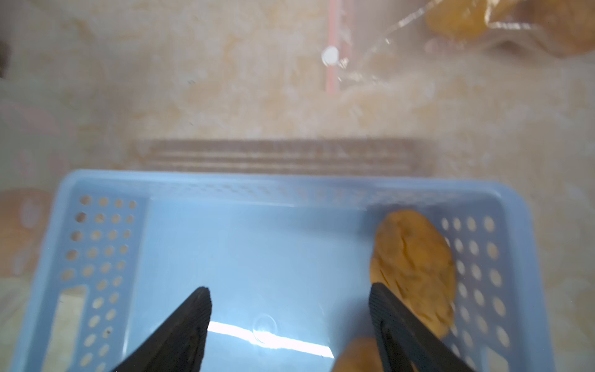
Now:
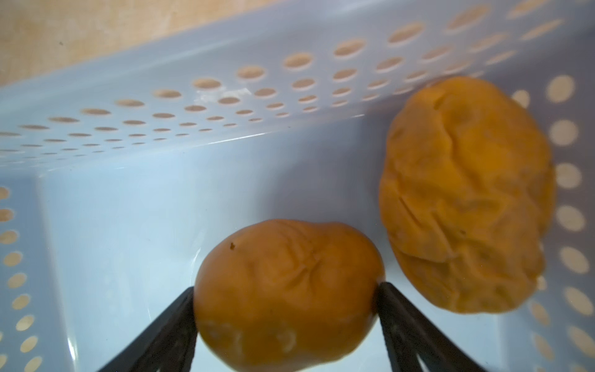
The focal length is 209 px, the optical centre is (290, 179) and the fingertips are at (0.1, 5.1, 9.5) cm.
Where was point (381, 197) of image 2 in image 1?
[370, 266]
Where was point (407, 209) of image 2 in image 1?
[383, 276]
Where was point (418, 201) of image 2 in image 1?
[388, 273]
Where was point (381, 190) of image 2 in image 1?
[369, 261]
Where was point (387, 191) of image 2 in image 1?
[373, 264]
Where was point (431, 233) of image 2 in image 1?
[394, 289]
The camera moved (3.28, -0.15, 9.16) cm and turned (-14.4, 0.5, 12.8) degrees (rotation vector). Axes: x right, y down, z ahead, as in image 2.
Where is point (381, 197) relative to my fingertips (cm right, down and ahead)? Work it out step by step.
Match in image 1: (370, 266)
Lens distortion: small
Corrected for the turn = (370, 266) rotated by (14.4, -0.5, -12.8) degrees = (374, 191)
Disparity in x = 374 - 381 = -7 px, too small to triangulate
Depth ≈ 9.2 cm
Right of the camera = (x - centre x) × depth / focal length = (381 - 290) × 9.2 / 209 = 4.0 cm
Down from the camera = (y - centre y) × depth / focal length = (197 - 179) × 9.2 / 209 = 0.8 cm
From the fingertips = (right, down, depth) - fingertips = (4.0, 0.8, 9.2) - (0.1, 5.1, 9.5) = (3.9, -4.3, -0.3) cm
Between the fingers? no
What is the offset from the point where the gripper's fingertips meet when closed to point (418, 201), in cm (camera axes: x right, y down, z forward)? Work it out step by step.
Match in image 1: (388, 273)
Lens distortion: small
Corrected for the turn = (388, 273) rotated by (14.4, -0.5, -12.8) degrees = (391, 194)
Disparity in x = 391 - 418 = -27 px
Pixels from centre = 391 - 290 = 101 px
Depth = (focal length × move right - pixels from centre × move ahead) / disparity = (209 × 3.28 - 101 × 9.16) / (-27) = (685.52 - 925.16) / (-27) = -239.64 / (-27) = 8.9 cm
Right of the camera = (x - centre x) × depth / focal length = (418 - 290) × 8.9 / 209 = 5.5 cm
Down from the camera = (y - centre y) × depth / focal length = (201 - 179) × 8.9 / 209 = 0.9 cm
From the fingertips = (right, down, depth) - fingertips = (5.5, 0.9, 8.9) - (0.1, 5.1, 9.5) = (5.4, -4.2, -0.6) cm
Between the fingers? no
